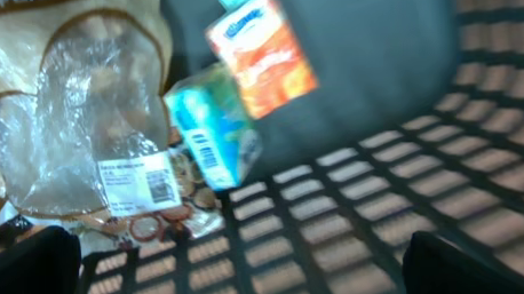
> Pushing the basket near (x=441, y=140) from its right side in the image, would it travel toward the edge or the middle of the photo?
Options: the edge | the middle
the middle
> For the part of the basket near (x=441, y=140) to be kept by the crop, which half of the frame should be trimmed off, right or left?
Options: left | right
left
